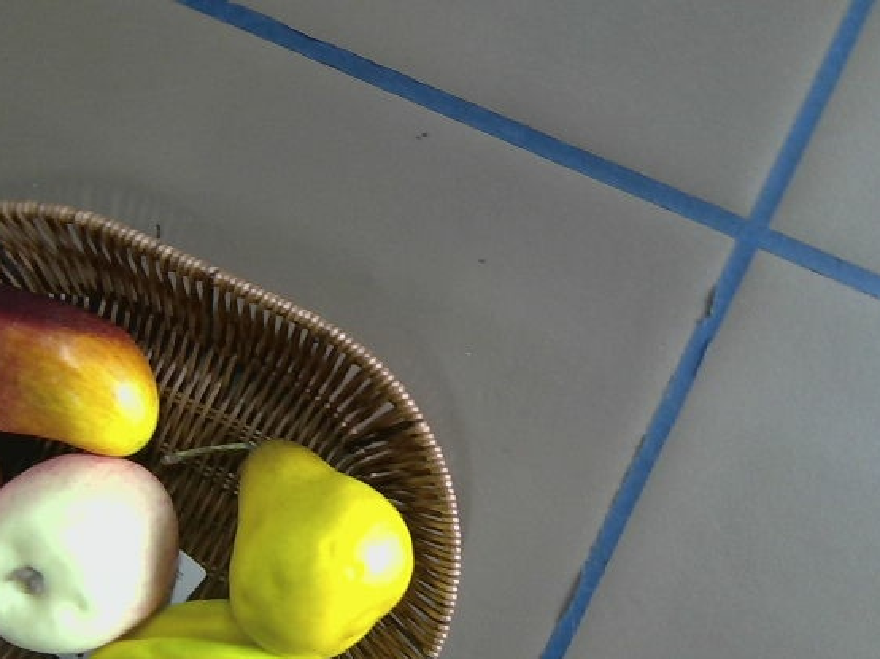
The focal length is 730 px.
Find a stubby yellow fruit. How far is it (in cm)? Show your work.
Position in the image: (321, 556)
Edge pixels: (310, 658), (333, 469)
Apparent span = √((333 - 310)² + (658 - 469)²) = 190 px
Physical span ≈ 7.6 cm
Depth = focal length × physical span / apparent span = 730 × 7.6 / 190 = 29.2 cm
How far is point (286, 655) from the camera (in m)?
0.296
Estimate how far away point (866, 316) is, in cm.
34.0
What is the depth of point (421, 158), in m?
0.344
